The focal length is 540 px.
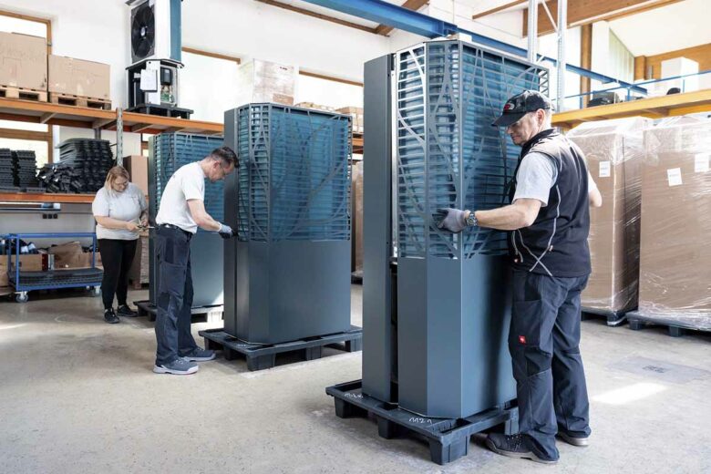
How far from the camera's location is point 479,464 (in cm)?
249

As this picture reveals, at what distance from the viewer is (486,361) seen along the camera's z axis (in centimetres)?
272

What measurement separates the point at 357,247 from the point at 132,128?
13.1 ft

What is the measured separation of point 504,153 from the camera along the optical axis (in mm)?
2791

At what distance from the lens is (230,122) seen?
432 centimetres

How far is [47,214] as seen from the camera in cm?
815

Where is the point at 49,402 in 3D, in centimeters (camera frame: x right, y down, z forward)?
(-187, 101, 328)

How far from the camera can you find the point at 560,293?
251 centimetres

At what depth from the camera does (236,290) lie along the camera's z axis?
430 centimetres

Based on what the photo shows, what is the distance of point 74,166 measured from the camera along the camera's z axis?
7234 mm

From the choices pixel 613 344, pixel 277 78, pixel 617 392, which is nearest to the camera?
pixel 617 392

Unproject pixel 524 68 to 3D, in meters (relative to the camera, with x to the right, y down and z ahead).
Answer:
(0.92, -0.92, 2.93)

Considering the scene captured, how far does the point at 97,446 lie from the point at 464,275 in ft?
6.54

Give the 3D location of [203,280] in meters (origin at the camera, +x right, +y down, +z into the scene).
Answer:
(-1.57, 0.45, 5.56)

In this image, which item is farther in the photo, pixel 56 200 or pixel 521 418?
pixel 56 200

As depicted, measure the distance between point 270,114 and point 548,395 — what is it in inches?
107

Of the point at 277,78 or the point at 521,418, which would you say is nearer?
the point at 521,418

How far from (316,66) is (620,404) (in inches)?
377

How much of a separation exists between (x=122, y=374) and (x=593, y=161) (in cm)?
484

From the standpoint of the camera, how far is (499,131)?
109 inches

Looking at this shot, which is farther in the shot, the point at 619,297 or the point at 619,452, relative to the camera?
the point at 619,297

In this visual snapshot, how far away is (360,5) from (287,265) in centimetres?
432

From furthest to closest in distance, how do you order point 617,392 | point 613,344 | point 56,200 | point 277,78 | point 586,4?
point 586,4 > point 277,78 > point 56,200 > point 613,344 > point 617,392
